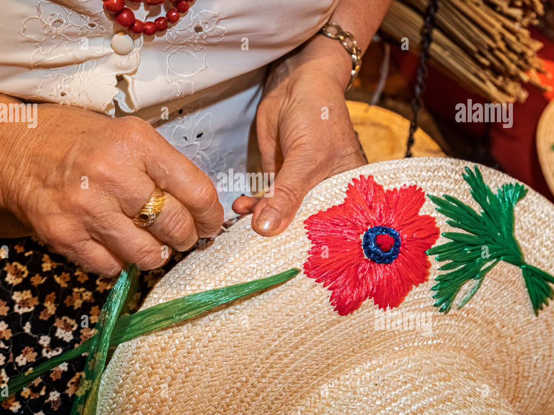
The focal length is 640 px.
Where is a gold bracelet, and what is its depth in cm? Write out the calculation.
Position in the image: (347, 46)
Endpoints: (331, 20), (358, 74)
Span in pixels = √((358 − 331)² + (74 − 20)²) = 60 px
Actual span ≈ 4.2 cm
Depth = focal length × actual span / span in pixels = 640 × 4.2 / 60 = 44.8 cm
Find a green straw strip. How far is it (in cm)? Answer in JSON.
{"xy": [138, 329], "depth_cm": 32.2}
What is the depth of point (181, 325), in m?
0.33
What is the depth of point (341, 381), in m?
0.34
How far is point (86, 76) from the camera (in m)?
0.35
